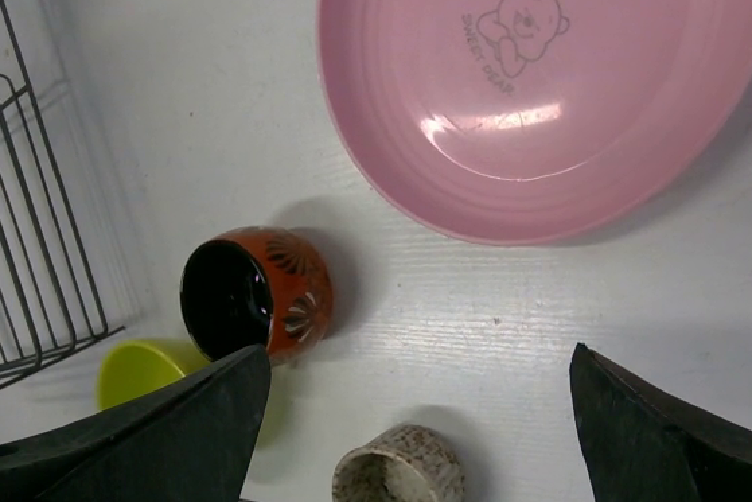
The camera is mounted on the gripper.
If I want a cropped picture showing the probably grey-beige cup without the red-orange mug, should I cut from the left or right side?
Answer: Left
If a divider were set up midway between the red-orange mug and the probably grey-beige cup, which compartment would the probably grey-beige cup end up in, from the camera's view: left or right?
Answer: Right
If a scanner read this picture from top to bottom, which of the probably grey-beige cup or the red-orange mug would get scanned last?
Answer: The probably grey-beige cup
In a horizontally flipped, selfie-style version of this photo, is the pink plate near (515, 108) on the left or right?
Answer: Left
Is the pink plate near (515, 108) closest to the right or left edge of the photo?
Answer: Right
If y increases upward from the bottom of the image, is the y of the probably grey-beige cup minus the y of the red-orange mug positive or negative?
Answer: Negative
